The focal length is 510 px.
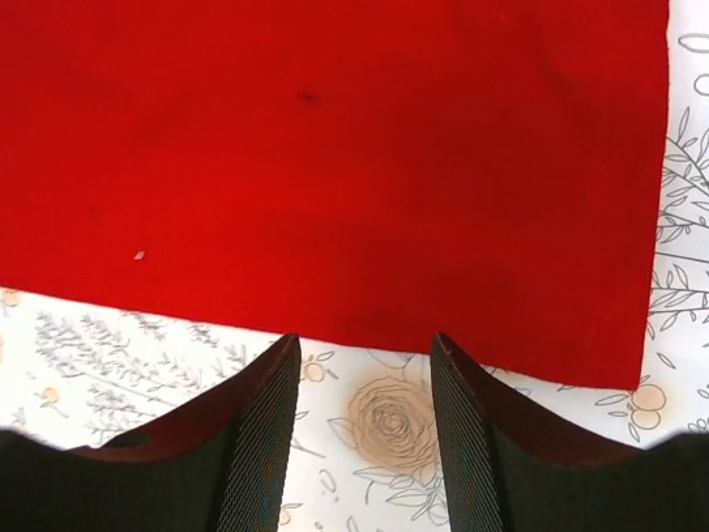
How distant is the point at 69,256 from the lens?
0.231 m

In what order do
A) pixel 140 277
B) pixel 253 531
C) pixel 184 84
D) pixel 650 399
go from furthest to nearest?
1. pixel 140 277
2. pixel 184 84
3. pixel 650 399
4. pixel 253 531

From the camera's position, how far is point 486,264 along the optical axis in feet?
0.561

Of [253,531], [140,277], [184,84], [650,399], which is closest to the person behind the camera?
[253,531]

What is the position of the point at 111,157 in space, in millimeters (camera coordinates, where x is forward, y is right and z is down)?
(209, -98, -44)

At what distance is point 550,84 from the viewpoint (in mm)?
152

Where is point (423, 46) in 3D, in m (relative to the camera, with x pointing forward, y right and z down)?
(0.162, 0.022, -0.069)

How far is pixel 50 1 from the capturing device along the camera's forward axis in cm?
19.7

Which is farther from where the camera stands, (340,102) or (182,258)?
(182,258)

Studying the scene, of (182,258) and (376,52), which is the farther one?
(182,258)

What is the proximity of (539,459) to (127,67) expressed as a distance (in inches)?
7.82

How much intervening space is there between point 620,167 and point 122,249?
0.630ft

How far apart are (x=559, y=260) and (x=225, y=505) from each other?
0.424 feet

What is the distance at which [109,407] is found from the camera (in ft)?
0.812

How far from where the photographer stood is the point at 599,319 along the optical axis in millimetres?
163

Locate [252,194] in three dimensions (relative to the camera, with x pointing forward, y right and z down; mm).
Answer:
(193, -38, -27)

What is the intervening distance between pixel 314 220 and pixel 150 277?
0.081 metres

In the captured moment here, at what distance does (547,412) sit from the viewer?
0.088m

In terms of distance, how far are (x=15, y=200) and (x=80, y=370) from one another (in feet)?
0.274

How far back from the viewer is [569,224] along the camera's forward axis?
160mm

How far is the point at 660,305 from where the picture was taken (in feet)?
0.514

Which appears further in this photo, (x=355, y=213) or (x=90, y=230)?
(x=90, y=230)

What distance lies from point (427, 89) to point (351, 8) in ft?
0.117
